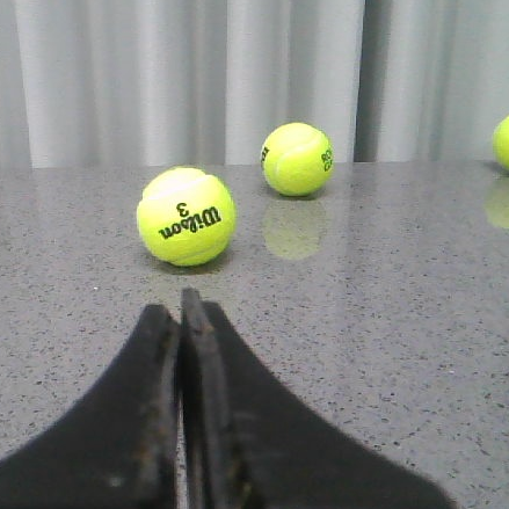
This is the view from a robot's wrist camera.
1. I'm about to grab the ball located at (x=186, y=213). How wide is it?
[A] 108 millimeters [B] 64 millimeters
B
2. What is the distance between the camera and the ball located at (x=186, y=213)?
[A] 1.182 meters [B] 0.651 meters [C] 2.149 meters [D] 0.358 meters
D
